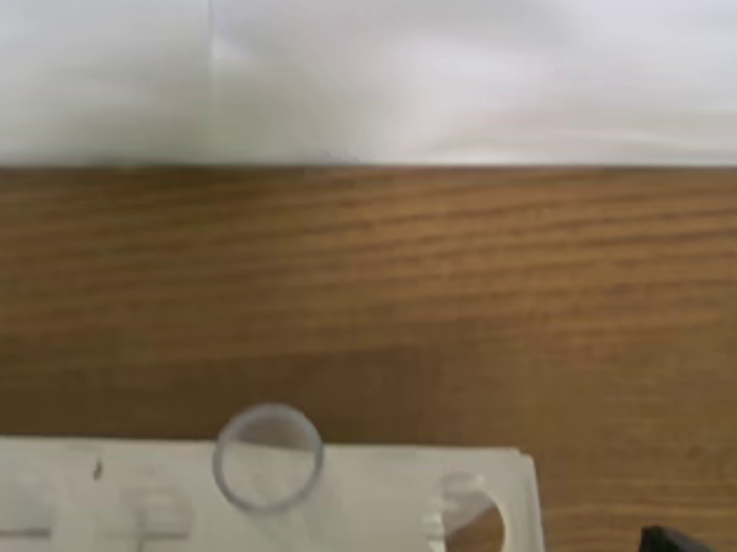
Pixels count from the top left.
Of the spot at <291, 375> and the spot at <314, 483>, the camera is farther from the spot at <291, 375>.
The 3D distance between the spot at <431, 12> and the spot at <490, 136> comes to 66 millimetres.
Straight-line distance, the spot at <19, 73> to the spot at <412, 286>: 152 millimetres.
